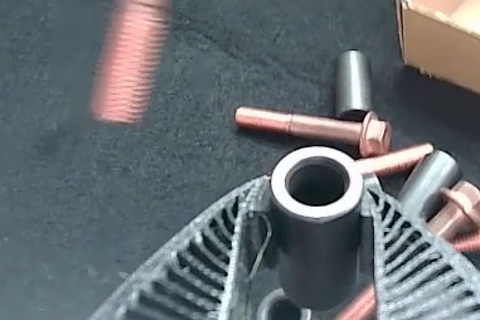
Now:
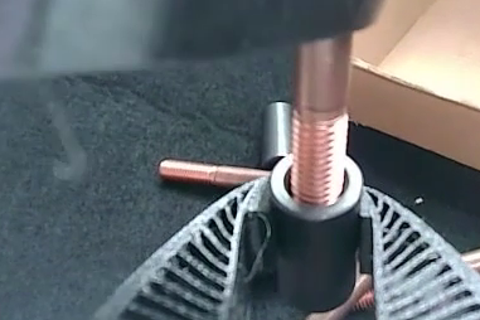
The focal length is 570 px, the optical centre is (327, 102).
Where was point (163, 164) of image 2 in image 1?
[238, 111]
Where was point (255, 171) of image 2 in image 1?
[328, 122]
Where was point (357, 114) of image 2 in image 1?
[429, 65]
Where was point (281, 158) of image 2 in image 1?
[357, 110]
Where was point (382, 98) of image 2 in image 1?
[460, 52]
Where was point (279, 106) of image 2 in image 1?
[352, 55]
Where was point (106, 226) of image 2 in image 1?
[187, 169]
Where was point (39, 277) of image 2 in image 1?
[128, 216]
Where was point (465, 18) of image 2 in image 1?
out of view
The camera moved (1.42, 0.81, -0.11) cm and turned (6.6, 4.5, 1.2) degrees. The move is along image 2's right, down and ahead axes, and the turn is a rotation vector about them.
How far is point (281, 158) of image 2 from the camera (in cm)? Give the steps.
In image 1: (357, 110)
Lens distortion: small
With the camera's turn undone = (357, 110) rotated by (-6.6, -4.5, -1.2) degrees = (313, 176)
Disparity in x = 313 - 281 = 32 px
Pixels from centre = 313 - 327 = -14 px
Depth = (focal length * move right - pixels from centre * move ahead) / disparity = (570 * 1.42 - (-14) * (-0.11)) / 32 = (809.4 - 1.54) / 32 = 807.86 / 32 = 25.2 cm
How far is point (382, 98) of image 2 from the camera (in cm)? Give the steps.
In image 1: (460, 52)
Lens distortion: small
With the camera's turn undone = (460, 52) rotated by (-6.6, -4.5, -1.2) degrees = (413, 116)
Disparity in x = 413 - 382 = 31 px
Pixels from centre = 413 - 327 = 86 px
Depth = (focal length * move right - pixels from centre * move ahead) / disparity = (570 * 1.42 - 86 * (-0.11)) / 31 = (809.4 - (-9.46)) / 31 = 818.86 / 31 = 26.4 cm
